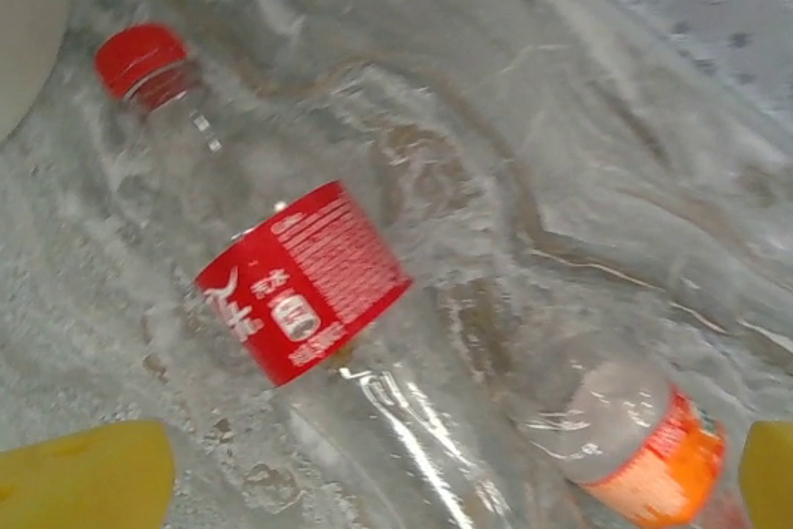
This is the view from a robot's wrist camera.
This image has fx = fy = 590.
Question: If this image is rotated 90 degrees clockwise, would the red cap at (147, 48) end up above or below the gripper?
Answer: above

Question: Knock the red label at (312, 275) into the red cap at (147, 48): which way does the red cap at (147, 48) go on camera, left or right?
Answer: left

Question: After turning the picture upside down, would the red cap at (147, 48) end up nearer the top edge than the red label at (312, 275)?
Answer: no

